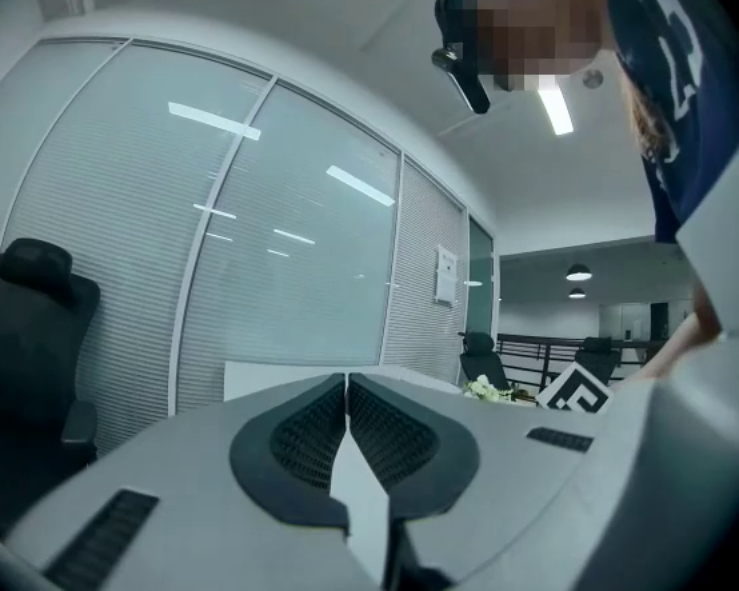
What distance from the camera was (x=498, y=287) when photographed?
2659 mm

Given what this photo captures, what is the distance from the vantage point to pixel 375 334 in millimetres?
1250

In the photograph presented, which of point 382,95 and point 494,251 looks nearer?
point 382,95

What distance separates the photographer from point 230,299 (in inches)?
29.38

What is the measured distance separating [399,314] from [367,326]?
0.274 m

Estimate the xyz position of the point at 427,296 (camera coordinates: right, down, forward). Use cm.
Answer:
(45.6, 1.3, 157.2)

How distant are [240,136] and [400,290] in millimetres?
1309

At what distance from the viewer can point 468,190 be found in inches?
85.58

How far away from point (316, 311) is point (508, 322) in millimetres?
6625

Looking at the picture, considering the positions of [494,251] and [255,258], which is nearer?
[255,258]

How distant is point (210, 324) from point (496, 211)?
11.977 ft

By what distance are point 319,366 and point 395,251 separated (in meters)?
0.857

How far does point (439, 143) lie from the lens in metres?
1.831

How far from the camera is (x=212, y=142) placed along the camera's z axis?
0.619 meters

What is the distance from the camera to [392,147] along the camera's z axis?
134.0 centimetres

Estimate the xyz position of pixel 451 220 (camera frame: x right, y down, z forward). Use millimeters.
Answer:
(816, -719, 1850)

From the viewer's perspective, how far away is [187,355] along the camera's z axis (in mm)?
637

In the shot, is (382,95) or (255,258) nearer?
(255,258)

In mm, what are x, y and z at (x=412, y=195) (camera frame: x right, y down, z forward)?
(357, -786, 1481)

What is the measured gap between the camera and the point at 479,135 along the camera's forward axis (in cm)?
210.9

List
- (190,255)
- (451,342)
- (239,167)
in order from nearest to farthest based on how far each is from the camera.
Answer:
(190,255) → (239,167) → (451,342)

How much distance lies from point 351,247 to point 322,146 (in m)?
0.643

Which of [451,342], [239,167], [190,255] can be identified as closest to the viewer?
[190,255]
